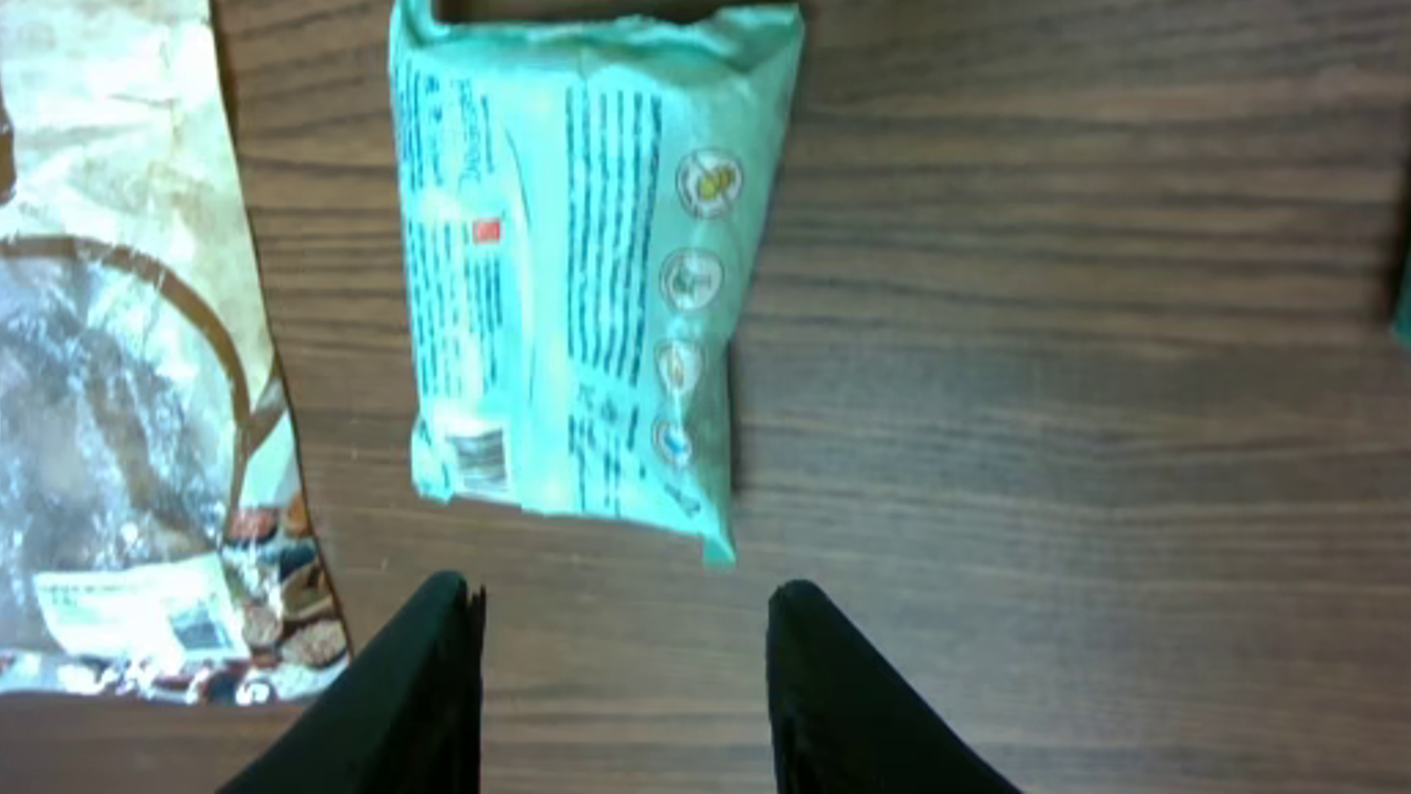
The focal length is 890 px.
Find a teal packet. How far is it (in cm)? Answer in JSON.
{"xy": [594, 130], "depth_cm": 15.4}
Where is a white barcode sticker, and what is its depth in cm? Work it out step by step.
Location: (155, 611)
Endpoints: (50, 626), (235, 604)
Apparent span = √((235 - 50)² + (626 - 604)²) = 186 px
True span ≈ 5.1 cm
Distance = focal length · true span / apparent span = 890 · 5.1 / 186 = 24.4 cm
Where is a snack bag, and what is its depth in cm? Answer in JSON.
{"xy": [23, 289], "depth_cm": 20.6}
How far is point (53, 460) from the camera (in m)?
0.230
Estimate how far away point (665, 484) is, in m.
0.190
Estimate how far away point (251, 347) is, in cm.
22.9
